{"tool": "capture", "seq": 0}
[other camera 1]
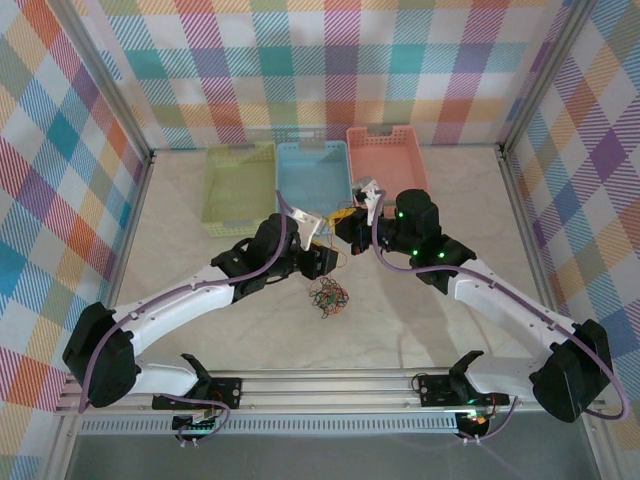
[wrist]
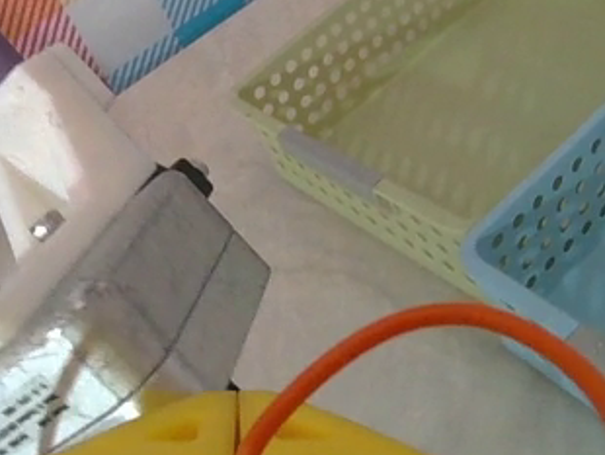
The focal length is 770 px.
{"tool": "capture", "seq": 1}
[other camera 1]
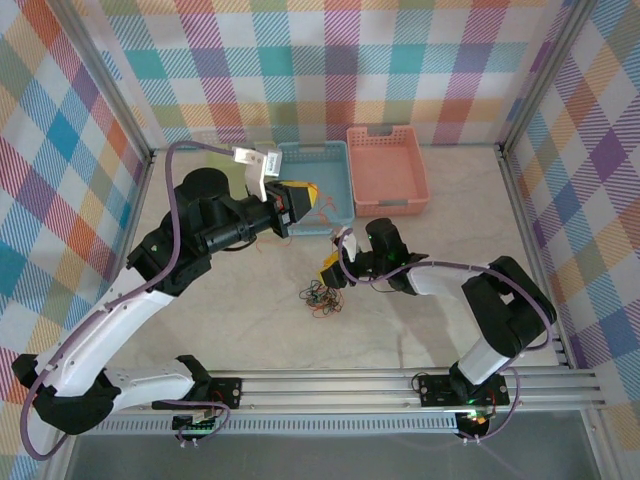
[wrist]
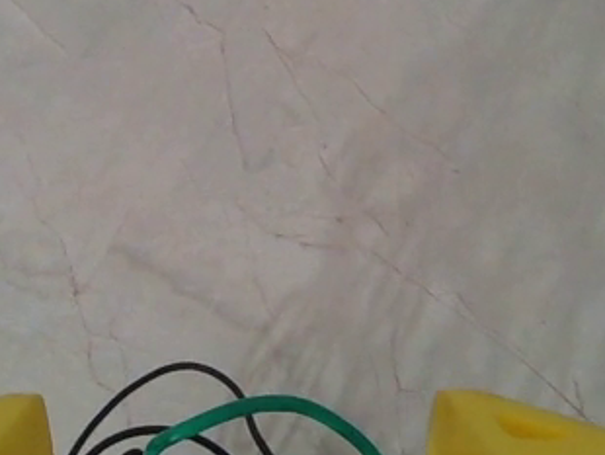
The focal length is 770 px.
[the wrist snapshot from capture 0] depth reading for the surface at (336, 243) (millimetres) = 498
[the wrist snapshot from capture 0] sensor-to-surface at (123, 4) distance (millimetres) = 718
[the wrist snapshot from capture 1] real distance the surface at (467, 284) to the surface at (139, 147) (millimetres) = 122
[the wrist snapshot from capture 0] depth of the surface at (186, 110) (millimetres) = 643
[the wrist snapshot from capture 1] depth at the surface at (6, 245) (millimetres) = 262
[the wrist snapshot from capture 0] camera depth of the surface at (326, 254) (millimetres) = 494
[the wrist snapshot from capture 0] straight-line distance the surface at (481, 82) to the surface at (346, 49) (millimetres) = 98
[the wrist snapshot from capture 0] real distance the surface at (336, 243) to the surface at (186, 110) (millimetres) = 217
